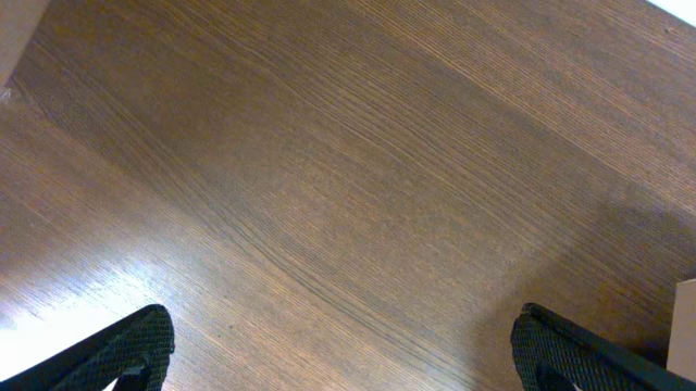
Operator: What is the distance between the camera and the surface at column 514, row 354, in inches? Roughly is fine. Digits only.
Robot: 4
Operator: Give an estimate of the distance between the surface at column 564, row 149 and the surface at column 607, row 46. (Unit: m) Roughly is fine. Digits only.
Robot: 0.11
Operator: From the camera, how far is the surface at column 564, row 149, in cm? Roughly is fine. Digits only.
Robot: 34
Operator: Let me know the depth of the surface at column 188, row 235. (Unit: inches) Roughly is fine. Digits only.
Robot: 15
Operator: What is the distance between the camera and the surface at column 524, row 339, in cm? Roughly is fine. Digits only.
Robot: 9
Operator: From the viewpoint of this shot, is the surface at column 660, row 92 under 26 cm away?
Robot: No
